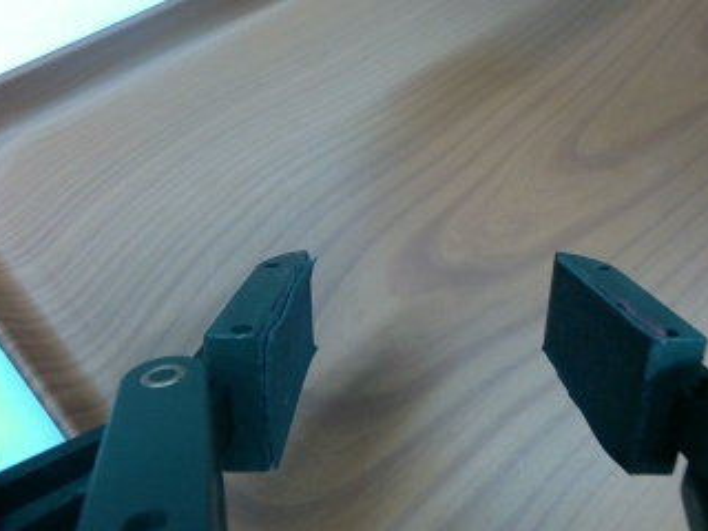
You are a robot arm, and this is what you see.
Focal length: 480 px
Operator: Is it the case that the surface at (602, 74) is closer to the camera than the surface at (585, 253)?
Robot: no
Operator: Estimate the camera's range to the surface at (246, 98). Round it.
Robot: 6 inches
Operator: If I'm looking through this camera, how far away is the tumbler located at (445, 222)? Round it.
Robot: not found
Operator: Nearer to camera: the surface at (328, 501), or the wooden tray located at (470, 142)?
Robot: the surface at (328, 501)
